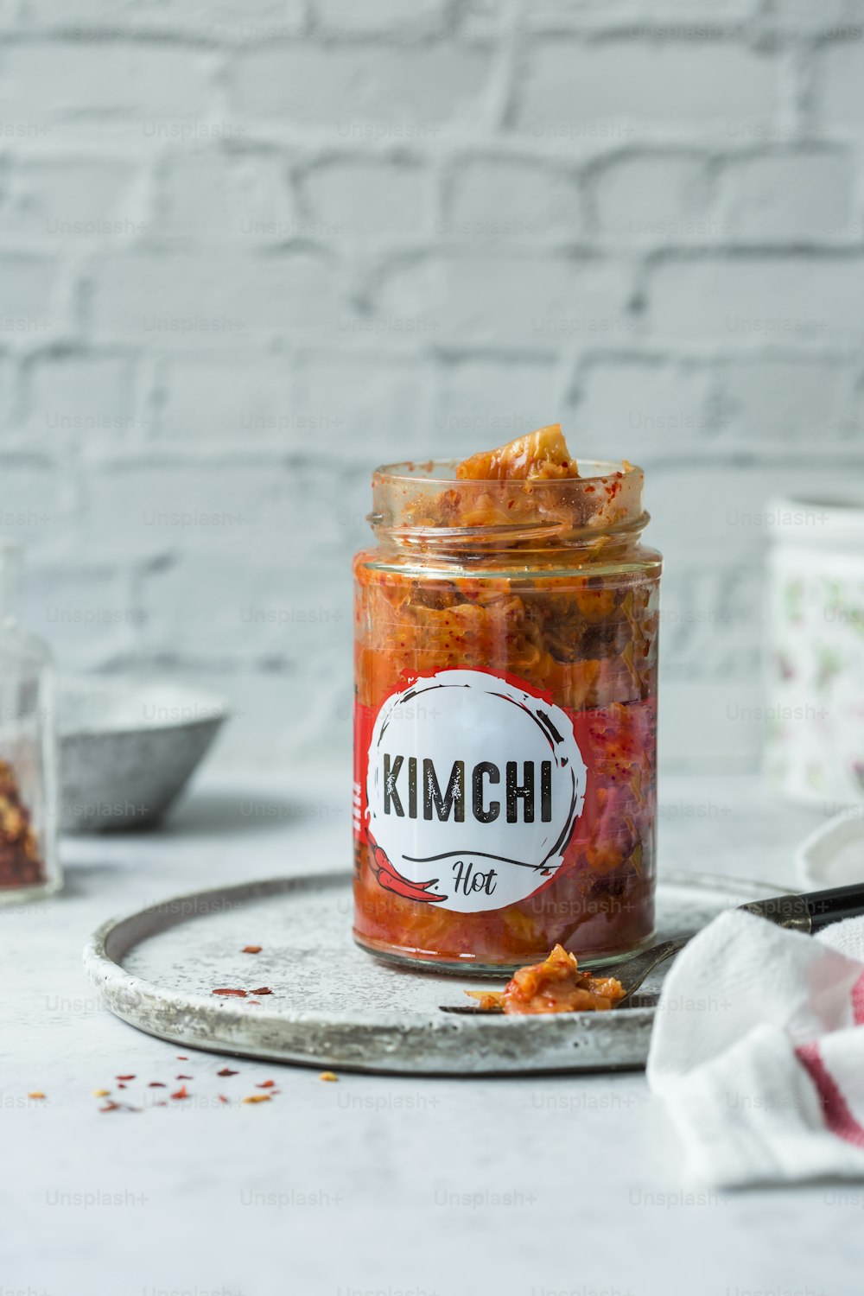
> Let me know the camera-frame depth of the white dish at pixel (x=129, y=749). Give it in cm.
I'd estimate 82.7 centimetres.
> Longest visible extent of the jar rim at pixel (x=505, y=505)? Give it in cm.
Somewhere around 6.9 centimetres.
